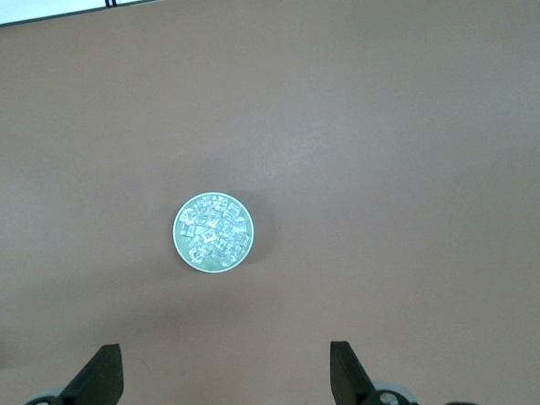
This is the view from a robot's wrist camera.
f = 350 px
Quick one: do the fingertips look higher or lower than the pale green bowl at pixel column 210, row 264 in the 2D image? lower
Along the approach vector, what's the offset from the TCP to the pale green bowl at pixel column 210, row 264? approximately 44 centimeters
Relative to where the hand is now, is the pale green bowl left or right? left
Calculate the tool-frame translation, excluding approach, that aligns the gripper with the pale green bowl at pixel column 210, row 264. left 5 centimeters, then down 7 centimeters
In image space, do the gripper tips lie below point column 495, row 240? yes
